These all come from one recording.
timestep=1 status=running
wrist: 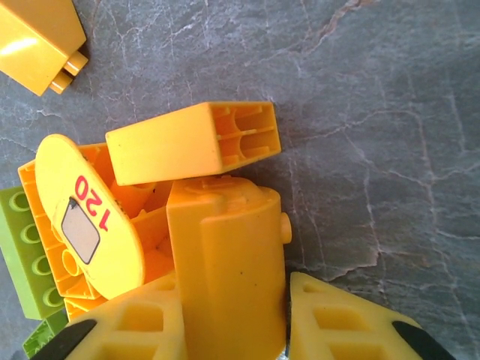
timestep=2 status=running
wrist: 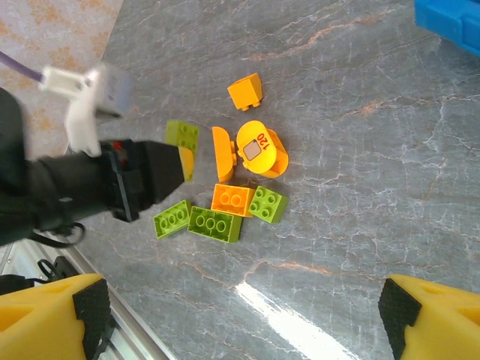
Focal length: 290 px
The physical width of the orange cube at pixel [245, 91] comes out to 3.9 centimetres.
